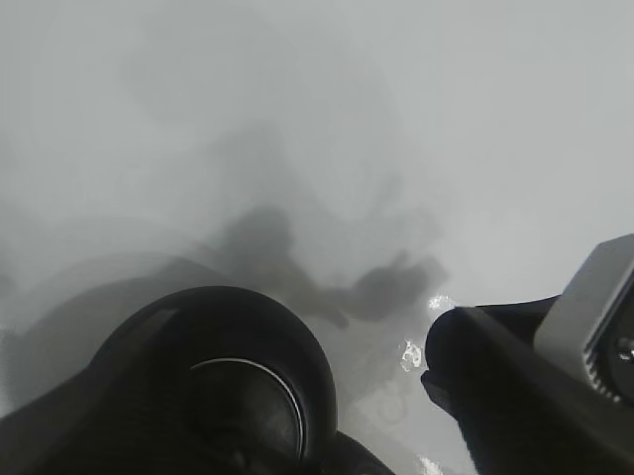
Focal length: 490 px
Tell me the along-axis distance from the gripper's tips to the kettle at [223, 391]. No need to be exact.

4 in.

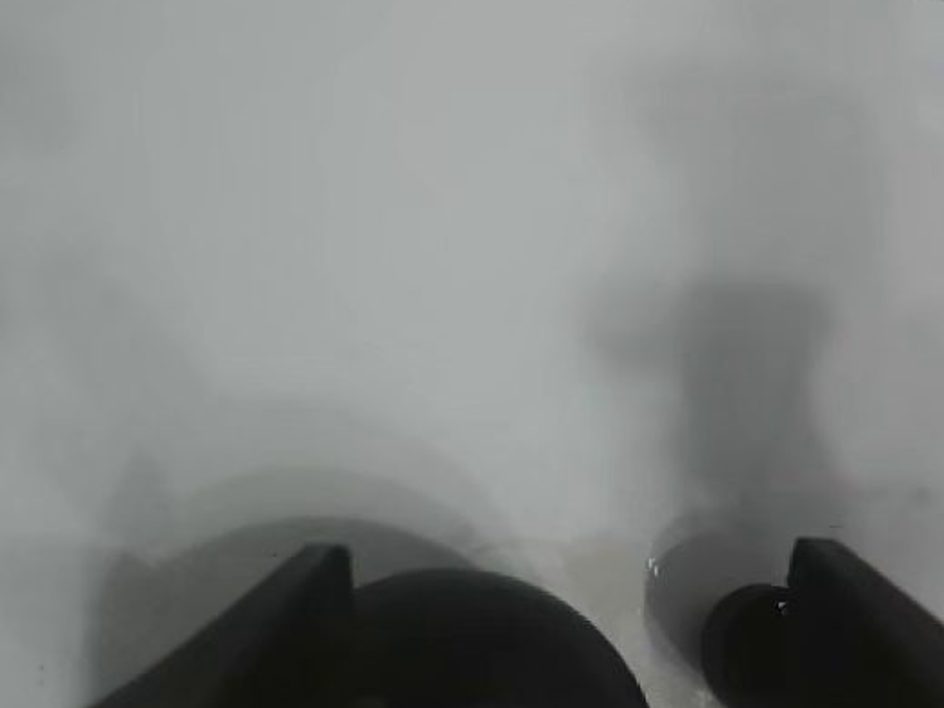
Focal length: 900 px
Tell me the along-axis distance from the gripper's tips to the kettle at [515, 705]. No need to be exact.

4 in.

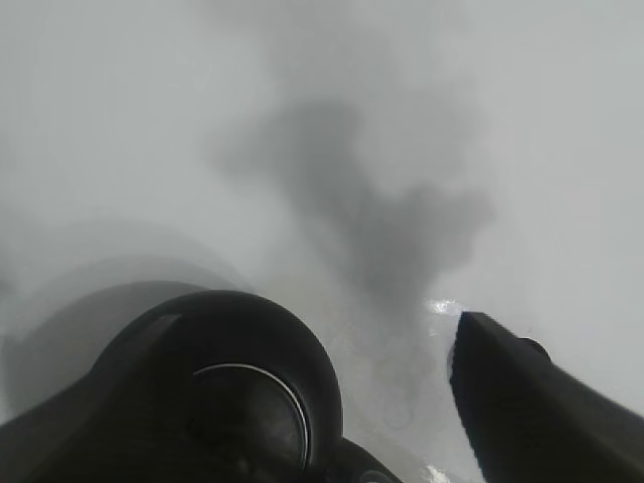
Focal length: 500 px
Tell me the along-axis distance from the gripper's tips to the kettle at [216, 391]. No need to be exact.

4 in.

